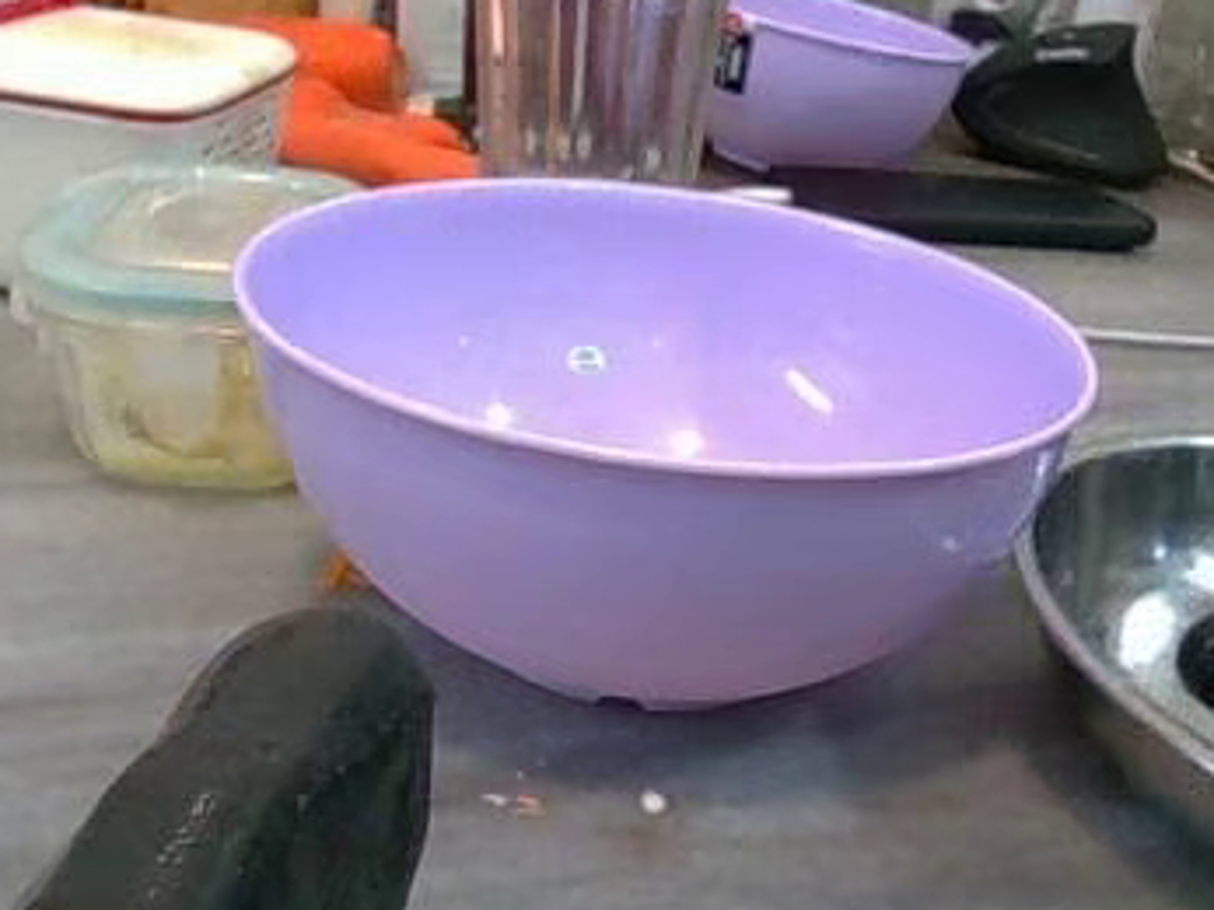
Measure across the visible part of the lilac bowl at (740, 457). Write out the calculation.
Actual size ≈ 11.1 cm
Edges: (272, 395), (1038, 497)
Size in pixels = √((1038 − 272)² + (497 − 395)²) = 773 px
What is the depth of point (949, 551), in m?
0.20
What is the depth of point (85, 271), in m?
0.26
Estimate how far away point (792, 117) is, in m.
0.55
